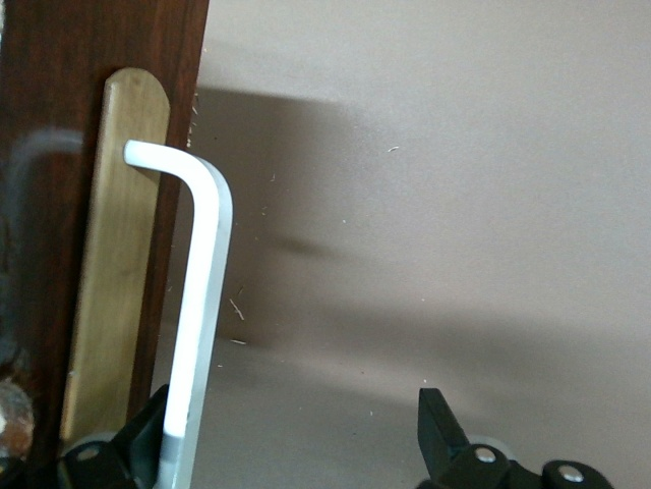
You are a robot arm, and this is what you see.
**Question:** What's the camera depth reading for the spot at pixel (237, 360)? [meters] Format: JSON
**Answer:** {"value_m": 0.279}

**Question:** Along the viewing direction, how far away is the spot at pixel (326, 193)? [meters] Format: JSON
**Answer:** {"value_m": 0.260}

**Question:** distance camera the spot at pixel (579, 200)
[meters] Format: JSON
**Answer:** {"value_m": 0.233}

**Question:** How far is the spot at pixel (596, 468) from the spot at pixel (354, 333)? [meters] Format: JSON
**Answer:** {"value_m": 0.169}

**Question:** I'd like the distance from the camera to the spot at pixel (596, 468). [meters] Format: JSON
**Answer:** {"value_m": 0.242}

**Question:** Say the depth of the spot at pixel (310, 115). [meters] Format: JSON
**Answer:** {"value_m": 0.257}

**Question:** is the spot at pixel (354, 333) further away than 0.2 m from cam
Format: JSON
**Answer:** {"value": true}

